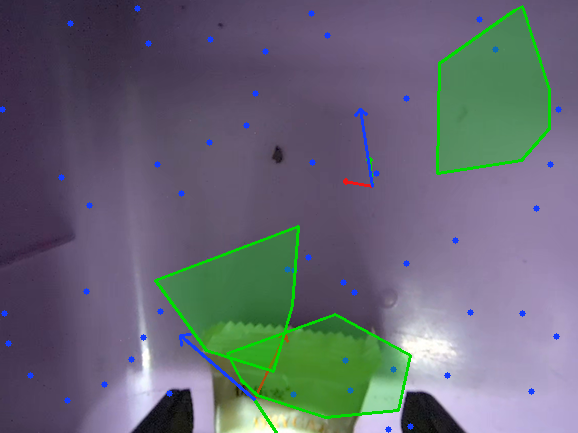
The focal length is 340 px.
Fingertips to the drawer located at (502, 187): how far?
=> 0.087 m
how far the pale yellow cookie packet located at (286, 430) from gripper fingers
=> 0.009 m
